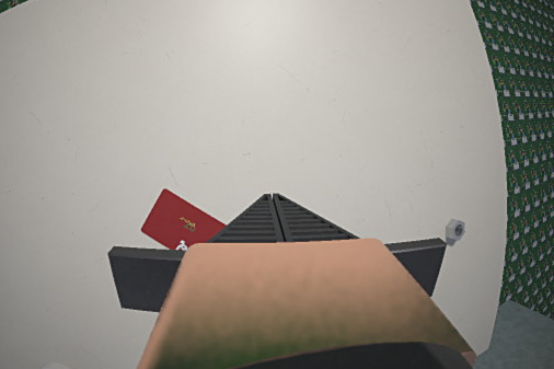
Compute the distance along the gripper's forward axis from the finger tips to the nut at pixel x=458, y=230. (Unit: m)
0.151 metres from the fingertips.
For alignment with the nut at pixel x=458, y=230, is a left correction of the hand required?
no
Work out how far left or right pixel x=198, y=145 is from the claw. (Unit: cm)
6.4 centimetres to the left, roughly.
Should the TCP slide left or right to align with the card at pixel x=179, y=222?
I'd say left.
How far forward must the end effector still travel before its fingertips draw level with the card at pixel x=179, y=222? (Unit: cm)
Approximately 12.9 centimetres.
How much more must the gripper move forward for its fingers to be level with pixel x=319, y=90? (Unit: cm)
I'd say 17.2 centimetres.
